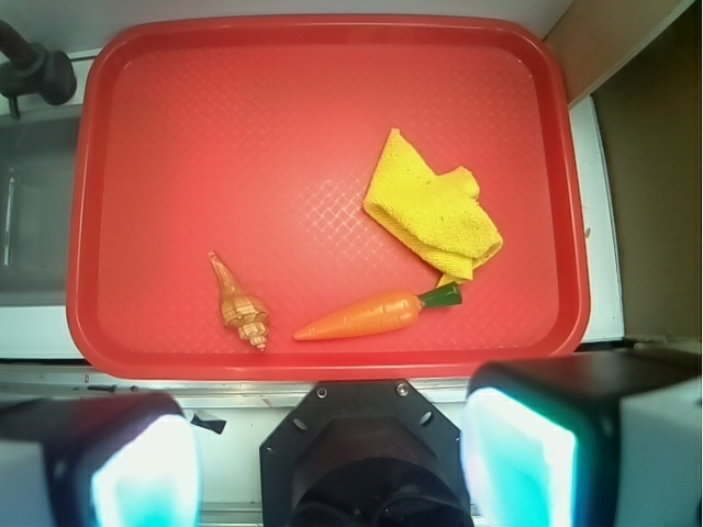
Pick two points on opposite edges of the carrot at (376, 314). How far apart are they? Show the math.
Actual size ≈ 12.7 cm
Endpoints: (296, 331), (461, 298)
Apparent size = sqrt((461 - 296)^2 + (331 - 298)^2) = 168 px
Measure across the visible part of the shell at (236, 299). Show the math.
Actual size ≈ 2.5 cm
Endpoints: (221, 315), (246, 291)
Apparent size = sqrt((246 - 221)^2 + (315 - 291)^2) = 35 px
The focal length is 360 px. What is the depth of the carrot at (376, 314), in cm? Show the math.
Depth = focal length * actual size / apparent size = 360 * 12.7 / 168 = 27.2 cm
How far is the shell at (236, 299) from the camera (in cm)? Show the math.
Depth = focal length * actual size / apparent size = 360 * 2.5 / 35 = 25.7 cm
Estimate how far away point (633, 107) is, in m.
0.277
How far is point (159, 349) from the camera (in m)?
0.282
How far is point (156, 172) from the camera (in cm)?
29.4
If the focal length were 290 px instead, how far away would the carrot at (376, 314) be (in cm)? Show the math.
Depth = focal length * actual size / apparent size = 290 * 12.7 / 168 = 21.9 cm
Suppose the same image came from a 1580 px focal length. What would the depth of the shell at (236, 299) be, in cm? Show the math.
Depth = focal length * actual size / apparent size = 1580 * 2.5 / 35 = 112.9 cm
